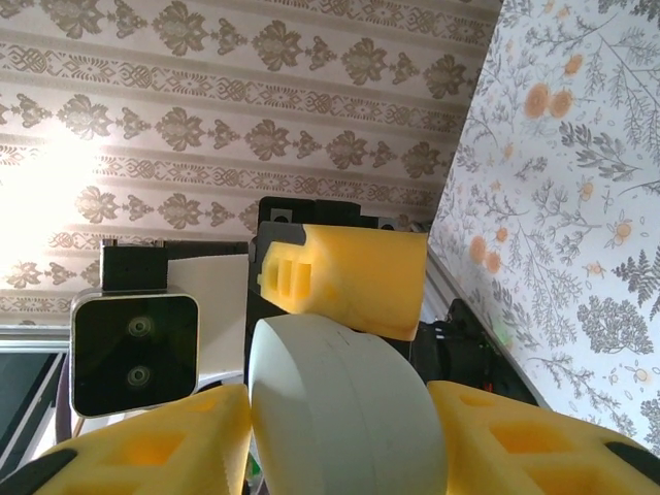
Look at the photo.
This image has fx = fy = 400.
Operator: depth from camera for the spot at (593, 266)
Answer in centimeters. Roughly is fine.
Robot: 38 cm
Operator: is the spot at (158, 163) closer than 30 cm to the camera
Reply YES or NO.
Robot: NO
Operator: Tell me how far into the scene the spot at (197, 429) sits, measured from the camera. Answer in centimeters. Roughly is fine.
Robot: 7 cm
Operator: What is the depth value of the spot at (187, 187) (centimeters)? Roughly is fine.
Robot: 67 cm
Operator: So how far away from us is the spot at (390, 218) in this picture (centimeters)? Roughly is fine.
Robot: 77 cm
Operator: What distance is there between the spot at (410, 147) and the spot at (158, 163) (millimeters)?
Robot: 424 mm
